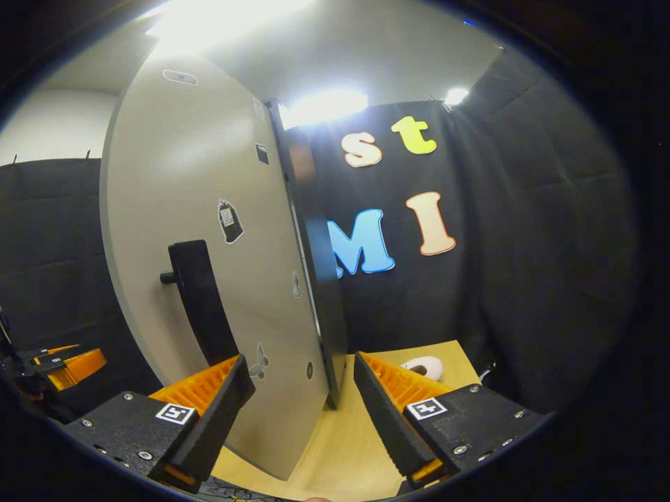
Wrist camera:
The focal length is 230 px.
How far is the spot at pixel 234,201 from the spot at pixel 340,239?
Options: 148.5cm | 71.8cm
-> 71.8cm
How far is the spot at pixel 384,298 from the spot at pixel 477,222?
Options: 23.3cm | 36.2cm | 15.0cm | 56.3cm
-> 56.3cm
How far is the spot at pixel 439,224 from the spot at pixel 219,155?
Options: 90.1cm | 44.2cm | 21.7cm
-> 90.1cm
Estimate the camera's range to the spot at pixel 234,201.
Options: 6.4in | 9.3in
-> 9.3in
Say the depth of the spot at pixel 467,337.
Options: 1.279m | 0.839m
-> 0.839m
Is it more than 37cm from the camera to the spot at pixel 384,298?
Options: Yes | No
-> Yes
